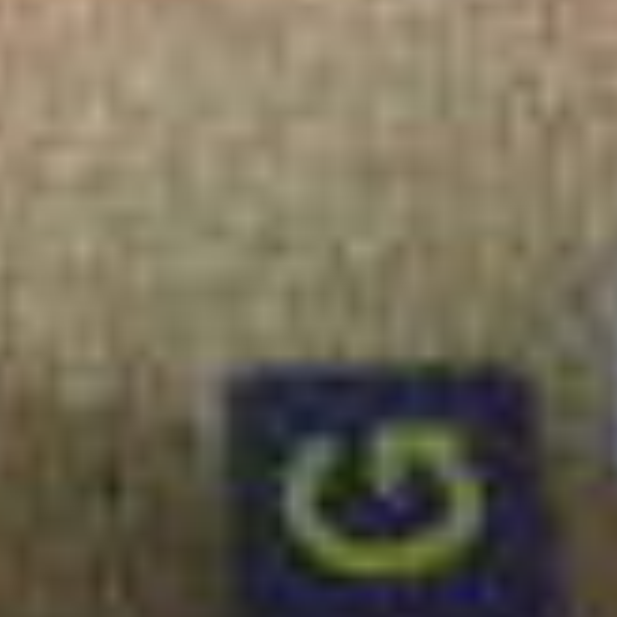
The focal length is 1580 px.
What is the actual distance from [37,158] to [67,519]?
0.062 m

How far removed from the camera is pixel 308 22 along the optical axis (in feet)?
0.841

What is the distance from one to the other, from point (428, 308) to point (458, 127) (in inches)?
1.37

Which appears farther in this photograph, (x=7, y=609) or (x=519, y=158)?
(x=519, y=158)

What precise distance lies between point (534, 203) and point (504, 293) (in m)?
0.018

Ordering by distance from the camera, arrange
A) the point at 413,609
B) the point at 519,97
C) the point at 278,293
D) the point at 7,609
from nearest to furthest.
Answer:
1. the point at 413,609
2. the point at 7,609
3. the point at 278,293
4. the point at 519,97

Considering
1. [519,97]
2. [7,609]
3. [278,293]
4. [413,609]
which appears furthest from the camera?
[519,97]

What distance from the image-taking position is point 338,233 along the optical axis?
0.761 feet

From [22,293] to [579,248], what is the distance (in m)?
0.080

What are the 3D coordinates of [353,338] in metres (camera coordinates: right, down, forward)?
(0.006, 0.004, 0.221)

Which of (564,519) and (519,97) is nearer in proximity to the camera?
(564,519)

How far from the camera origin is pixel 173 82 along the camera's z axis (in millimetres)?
248

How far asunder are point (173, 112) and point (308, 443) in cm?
8.9

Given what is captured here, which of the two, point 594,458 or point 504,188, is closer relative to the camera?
point 594,458

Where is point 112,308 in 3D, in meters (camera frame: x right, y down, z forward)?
(-0.027, 0.000, 0.223)

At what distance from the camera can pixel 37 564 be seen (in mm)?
200

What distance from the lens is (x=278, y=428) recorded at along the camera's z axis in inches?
6.76

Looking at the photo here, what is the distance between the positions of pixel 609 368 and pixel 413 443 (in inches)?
2.25

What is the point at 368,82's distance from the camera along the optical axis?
9.81 inches

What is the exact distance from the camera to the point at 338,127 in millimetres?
244

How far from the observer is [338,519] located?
16.5cm

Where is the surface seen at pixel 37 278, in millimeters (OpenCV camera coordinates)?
(-38, -4, 226)

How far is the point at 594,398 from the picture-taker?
0.216 meters
